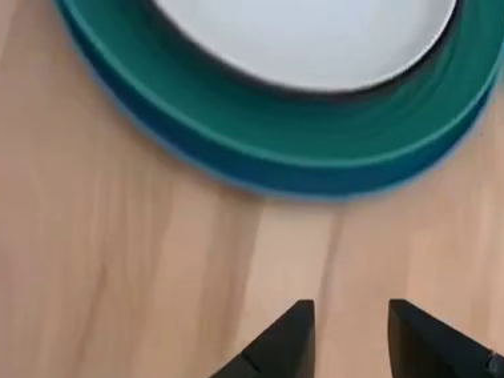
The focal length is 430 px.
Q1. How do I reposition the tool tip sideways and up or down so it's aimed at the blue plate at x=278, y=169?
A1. I'd say 25 mm left and 13 mm up.

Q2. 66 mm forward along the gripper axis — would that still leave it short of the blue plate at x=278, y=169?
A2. Yes

